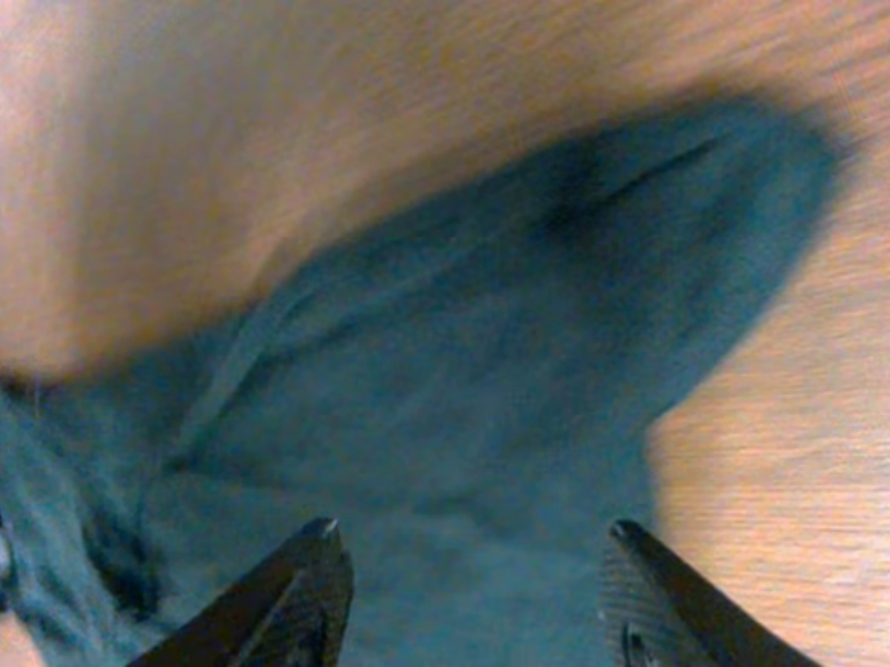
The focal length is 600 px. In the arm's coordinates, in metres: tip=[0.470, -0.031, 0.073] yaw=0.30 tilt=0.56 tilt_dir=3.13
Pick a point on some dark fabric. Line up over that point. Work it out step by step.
Dark fabric: at (425, 401)
Spot straight below the gripper: (625, 397)
Offset right in the picture ≈ -0.067 m
Offset up in the picture ≈ -0.016 m
Picture right, in the arm's axes = (cos(yaw), sin(yaw)) = (cos(0.30), sin(0.30)) = (0.955, 0.296)
Picture up, in the arm's axes = (-sin(yaw), cos(yaw)) = (-0.296, 0.955)
Move = offset right × picture right + offset up × picture up = -0.067 × (0.955, 0.296) + (-0.016) × (-0.296, 0.955) = (-0.059, -0.035) m
New position = tip + move = (0.470, -0.031) + (-0.059, -0.035) = (0.411, -0.066) m
Distance to move = √((-0.059)² + (-0.035)²) = 0.069 m
Lined up to begin with (within 0.02 m)? 0.069 ≥ 0.02, so no
